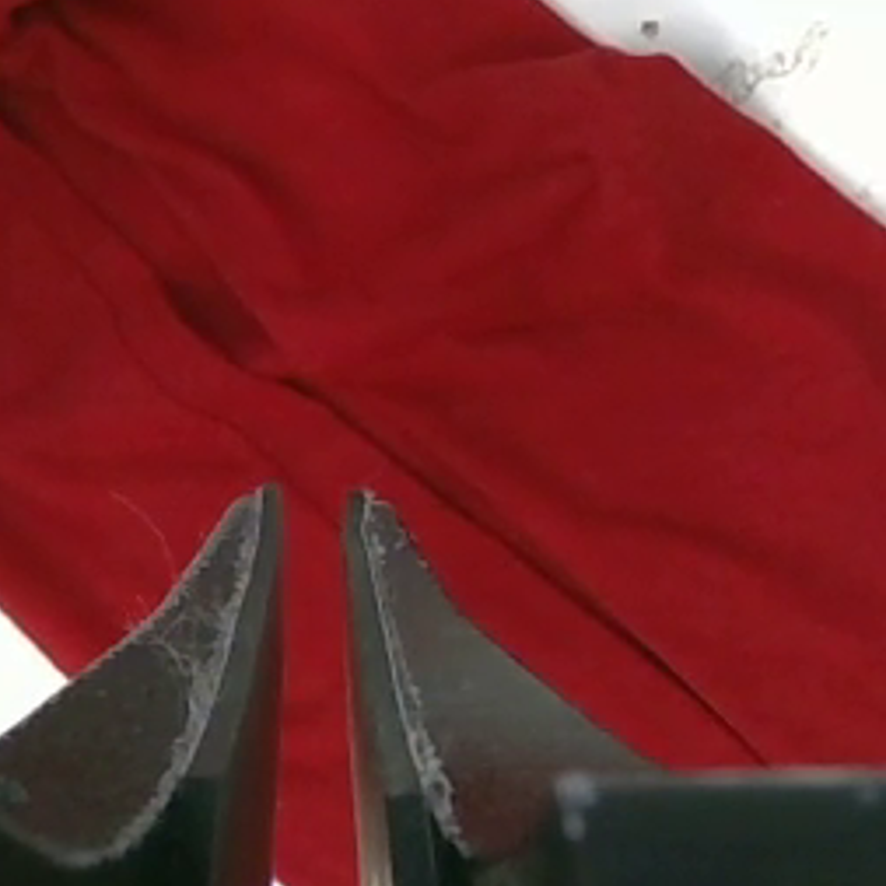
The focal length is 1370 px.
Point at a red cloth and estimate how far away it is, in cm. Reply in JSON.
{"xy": [89, 92], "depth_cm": 40.8}
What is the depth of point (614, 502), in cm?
36.0
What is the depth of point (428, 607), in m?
0.112
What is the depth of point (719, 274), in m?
0.352
